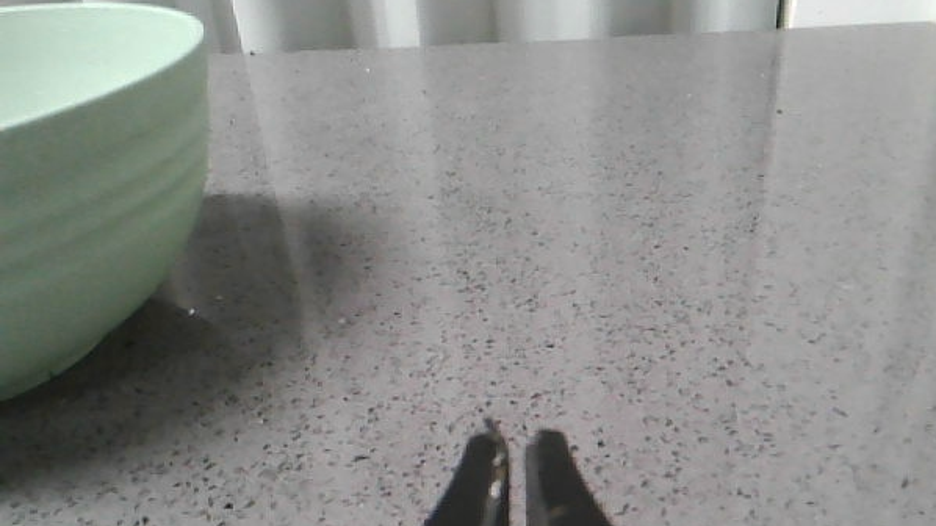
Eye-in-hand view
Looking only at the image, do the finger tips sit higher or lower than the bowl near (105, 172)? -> lower
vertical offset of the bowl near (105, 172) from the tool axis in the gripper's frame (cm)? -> up by 2.6 cm
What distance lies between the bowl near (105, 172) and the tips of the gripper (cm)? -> 14.6 cm
